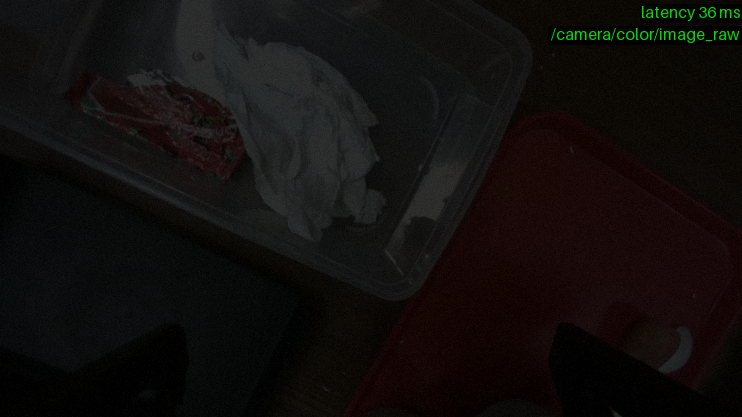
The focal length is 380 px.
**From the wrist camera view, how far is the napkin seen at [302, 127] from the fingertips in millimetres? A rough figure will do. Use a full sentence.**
The napkin seen at [302, 127] is located 197 mm from the end effector's fingertips.

